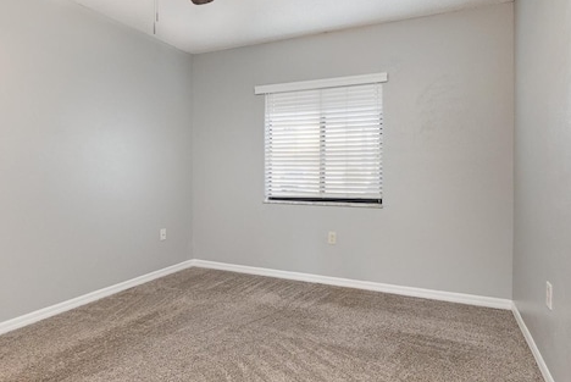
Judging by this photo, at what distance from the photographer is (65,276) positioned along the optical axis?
9.34 feet

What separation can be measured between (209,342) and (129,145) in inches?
75.9

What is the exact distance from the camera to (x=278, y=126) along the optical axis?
3.67 metres

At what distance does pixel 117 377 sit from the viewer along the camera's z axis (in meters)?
1.91

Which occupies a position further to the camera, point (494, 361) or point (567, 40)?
point (494, 361)

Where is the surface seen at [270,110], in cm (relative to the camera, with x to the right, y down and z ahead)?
(-15, -82, 369)

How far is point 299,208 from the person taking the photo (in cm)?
360

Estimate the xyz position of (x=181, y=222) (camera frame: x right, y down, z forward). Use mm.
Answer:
(-1118, 333, 3963)

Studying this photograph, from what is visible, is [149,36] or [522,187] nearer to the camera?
[522,187]

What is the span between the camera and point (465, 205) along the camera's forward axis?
2.91 metres

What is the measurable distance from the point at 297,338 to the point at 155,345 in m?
0.86

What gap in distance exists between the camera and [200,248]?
4.10m

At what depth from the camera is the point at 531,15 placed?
2122 millimetres

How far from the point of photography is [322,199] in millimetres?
3542

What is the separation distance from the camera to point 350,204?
11.0ft

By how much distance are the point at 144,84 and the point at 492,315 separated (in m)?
3.51

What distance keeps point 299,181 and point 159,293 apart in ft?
5.32

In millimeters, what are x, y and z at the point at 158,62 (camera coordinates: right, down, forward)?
(-1257, -1269, 3590)

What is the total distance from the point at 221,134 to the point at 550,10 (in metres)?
2.97

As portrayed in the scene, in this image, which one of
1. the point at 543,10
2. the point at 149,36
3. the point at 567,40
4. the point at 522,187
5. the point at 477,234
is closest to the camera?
the point at 567,40

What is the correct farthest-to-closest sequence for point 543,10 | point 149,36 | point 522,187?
point 149,36 > point 522,187 > point 543,10

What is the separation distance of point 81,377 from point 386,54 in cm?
313

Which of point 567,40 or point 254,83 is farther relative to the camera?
point 254,83
